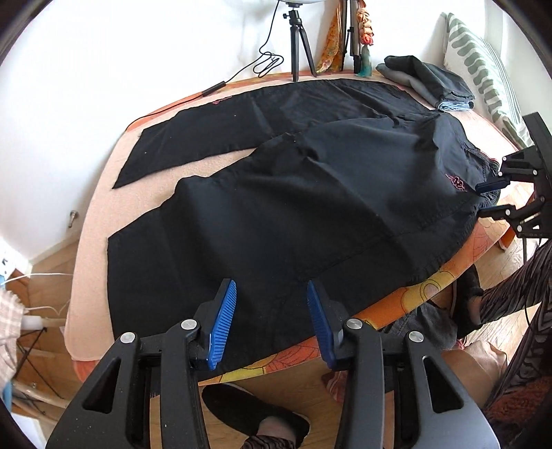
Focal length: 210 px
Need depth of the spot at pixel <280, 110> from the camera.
Approximately 32.9 cm.

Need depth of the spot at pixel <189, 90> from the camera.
Approximately 48.1 cm.

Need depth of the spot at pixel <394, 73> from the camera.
Approximately 42.9 cm.

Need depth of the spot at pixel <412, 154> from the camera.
Approximately 24.0 cm.

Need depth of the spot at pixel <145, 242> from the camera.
Approximately 20.8 cm.

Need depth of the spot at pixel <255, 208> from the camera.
Approximately 21.0 cm.

